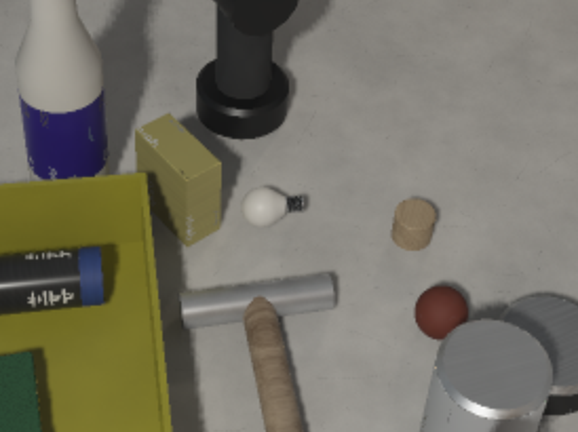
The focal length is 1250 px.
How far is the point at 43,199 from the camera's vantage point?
92.1 centimetres

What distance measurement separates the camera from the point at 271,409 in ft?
2.81

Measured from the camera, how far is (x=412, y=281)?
0.96 m

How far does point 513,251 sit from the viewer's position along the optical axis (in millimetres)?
987

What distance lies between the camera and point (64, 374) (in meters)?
0.89

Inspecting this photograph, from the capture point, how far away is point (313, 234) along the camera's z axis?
98.9cm

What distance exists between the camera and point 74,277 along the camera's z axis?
2.954 ft

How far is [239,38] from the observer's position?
986mm
